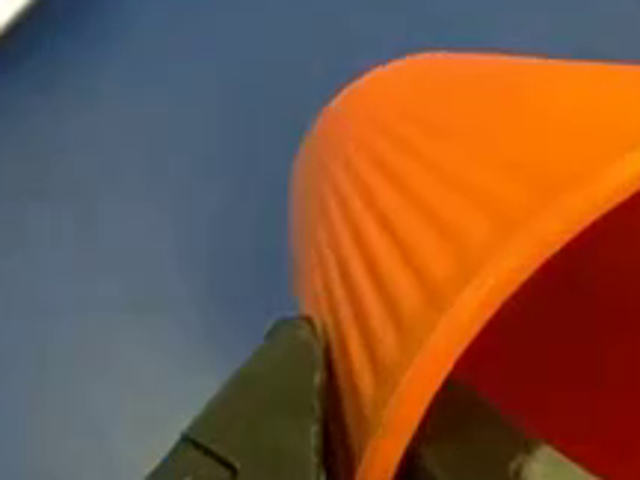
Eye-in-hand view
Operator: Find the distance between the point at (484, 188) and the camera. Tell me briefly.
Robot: Looks like 8.3 cm.
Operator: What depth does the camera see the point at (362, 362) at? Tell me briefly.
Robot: About 8.9 cm.
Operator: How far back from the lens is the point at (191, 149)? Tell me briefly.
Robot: About 26.4 cm.
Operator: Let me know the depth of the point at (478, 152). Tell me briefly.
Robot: Its depth is about 9.2 cm.
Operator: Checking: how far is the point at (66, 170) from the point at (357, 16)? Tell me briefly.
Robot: Estimated: 9.1 cm.
